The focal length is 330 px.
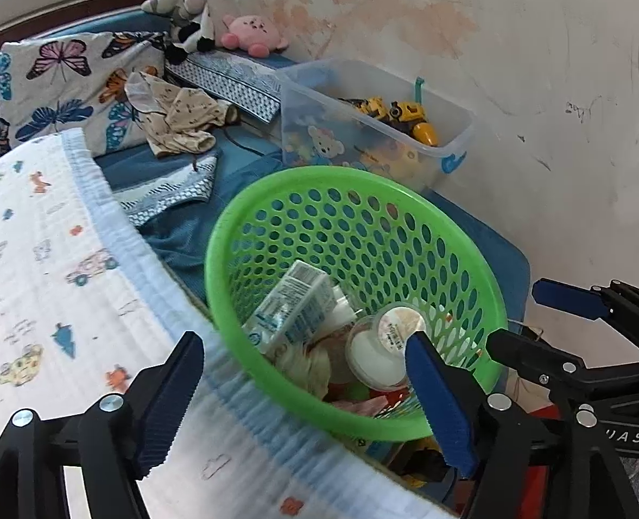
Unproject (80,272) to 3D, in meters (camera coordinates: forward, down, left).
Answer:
(0.226, 0.012, 0.197)

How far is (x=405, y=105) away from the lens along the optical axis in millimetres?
733

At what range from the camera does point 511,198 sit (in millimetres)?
781

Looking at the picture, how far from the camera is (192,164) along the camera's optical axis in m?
0.776

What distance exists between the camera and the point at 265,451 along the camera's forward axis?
0.176 m

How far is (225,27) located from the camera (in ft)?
2.911

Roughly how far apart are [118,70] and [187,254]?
71.2cm

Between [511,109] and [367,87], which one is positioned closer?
[511,109]

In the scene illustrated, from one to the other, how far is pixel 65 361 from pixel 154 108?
2.899ft

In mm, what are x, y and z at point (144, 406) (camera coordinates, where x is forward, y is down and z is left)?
(71, 38, 44)

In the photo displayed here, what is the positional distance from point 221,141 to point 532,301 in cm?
105.6

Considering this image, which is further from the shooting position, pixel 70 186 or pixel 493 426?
pixel 70 186

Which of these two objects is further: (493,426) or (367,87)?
(367,87)

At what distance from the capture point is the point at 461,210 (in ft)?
2.878

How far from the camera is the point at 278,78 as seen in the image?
671 mm

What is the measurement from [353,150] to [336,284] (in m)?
0.355

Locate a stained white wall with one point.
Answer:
(548, 17)

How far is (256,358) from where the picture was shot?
0.646 ft
